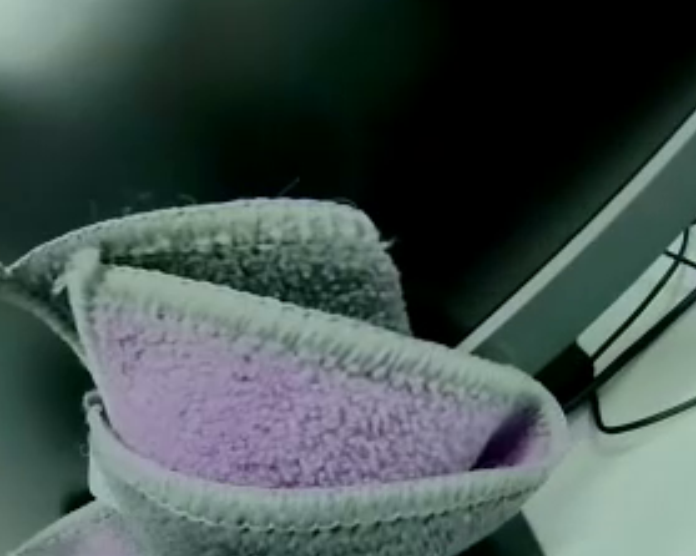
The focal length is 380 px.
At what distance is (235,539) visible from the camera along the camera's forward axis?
57mm

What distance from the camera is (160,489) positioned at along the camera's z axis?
0.193 feet

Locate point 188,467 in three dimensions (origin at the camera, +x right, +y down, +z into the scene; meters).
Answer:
(-0.033, 0.039, 0.067)

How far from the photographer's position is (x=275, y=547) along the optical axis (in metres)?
0.06

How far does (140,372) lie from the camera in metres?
0.07

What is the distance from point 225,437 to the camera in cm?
6.7

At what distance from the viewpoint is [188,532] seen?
2.25 inches

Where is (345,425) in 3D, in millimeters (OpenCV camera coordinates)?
(0, 28, 69)

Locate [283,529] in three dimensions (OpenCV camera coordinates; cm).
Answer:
(-1.0, 4.5, 5.7)

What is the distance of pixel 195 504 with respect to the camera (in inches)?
2.26

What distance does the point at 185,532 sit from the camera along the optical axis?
2.25 inches

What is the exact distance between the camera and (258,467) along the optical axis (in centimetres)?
6.7
